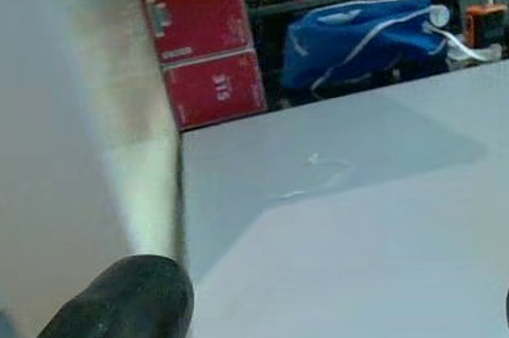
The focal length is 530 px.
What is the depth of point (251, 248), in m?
0.429
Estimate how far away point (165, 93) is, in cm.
84.1
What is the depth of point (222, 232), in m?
0.467
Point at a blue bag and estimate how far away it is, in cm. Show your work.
Pixel: (344, 43)
Edges: (284, 57), (429, 22)
Size in pixels = sqrt((429 - 284)^2 + (57 - 22)^2) = 149 px
Real size ≈ 26.8 cm
Depth = focal length * real size / size in pixels = 530 * 26.8 / 149 = 95.3 cm
